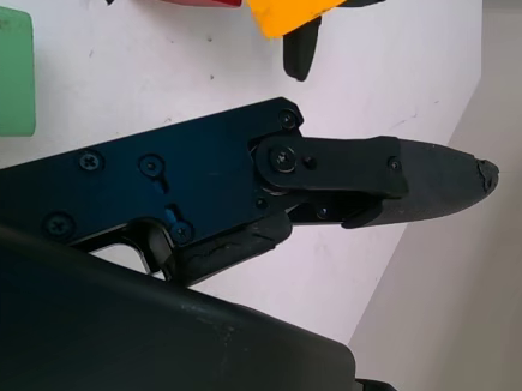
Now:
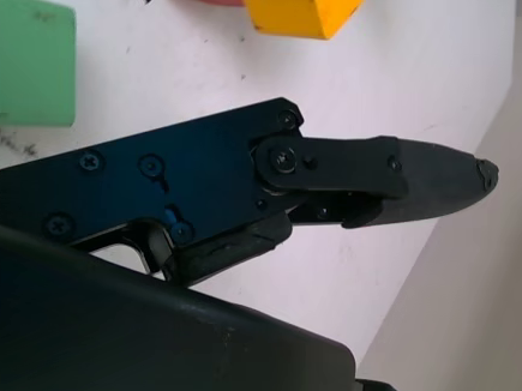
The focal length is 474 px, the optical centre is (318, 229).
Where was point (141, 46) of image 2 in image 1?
[104, 49]
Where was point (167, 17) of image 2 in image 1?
[130, 18]
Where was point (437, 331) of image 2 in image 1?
[415, 323]
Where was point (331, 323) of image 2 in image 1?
[310, 321]
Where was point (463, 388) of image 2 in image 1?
[442, 378]
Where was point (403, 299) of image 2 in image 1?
[381, 293]
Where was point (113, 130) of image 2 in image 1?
[78, 136]
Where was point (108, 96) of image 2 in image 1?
[71, 102]
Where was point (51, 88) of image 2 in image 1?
[8, 96]
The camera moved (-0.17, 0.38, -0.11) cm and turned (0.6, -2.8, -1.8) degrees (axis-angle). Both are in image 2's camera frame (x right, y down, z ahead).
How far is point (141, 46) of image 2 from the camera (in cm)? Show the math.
In image 1: (104, 49)
Lens distortion: small
With the camera's turn undone = (104, 49) rotated by (-0.6, 2.8, 1.8) degrees = (138, 52)
Parallax in y = 52 - 46 = 6 px, too small to triangulate
Depth ≈ 26.3 cm
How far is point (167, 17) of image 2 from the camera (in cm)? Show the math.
In image 1: (130, 18)
Lens distortion: small
With the camera's turn undone = (130, 18) rotated by (-0.6, 2.8, 1.8) degrees = (164, 22)
Parallax in y = 22 - 17 = 5 px, too small to triangulate
Depth ≈ 27.1 cm
